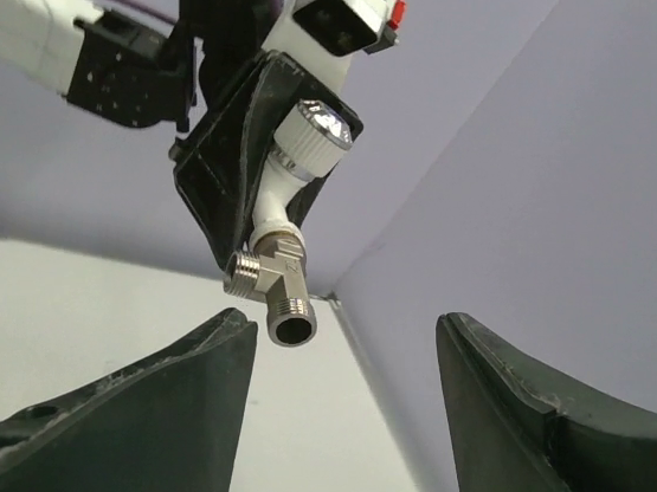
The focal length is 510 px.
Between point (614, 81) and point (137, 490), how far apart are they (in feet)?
2.784

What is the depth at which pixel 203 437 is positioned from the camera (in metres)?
0.102

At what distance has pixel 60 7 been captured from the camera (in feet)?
1.116

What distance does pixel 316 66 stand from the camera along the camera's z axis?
30.7 cm

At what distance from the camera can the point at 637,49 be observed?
716 millimetres

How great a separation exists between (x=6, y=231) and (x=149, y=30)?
568mm

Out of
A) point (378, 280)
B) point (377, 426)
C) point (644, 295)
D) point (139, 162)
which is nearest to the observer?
point (644, 295)

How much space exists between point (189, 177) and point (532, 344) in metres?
0.634

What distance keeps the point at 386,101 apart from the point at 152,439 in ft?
2.763

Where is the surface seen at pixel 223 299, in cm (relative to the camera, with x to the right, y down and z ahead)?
(-18.6, 9.6, 91.8)

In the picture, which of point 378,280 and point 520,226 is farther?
point 378,280

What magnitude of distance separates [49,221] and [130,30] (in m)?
0.548

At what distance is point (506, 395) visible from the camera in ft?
0.279

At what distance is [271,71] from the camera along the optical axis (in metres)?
0.287

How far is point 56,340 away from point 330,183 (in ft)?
1.669

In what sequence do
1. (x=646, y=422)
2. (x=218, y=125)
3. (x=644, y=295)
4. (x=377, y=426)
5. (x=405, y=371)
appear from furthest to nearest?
(x=405, y=371), (x=377, y=426), (x=644, y=295), (x=218, y=125), (x=646, y=422)

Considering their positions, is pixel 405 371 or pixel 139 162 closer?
pixel 139 162

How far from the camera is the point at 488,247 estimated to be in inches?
33.92

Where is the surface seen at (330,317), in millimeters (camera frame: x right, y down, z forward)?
(7, 150, 1066)

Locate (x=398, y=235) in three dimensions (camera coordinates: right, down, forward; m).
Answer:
(0.144, -0.020, 1.039)

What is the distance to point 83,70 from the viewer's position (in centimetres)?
35.0

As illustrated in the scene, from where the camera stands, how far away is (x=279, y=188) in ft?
0.919

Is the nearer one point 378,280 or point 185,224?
point 185,224
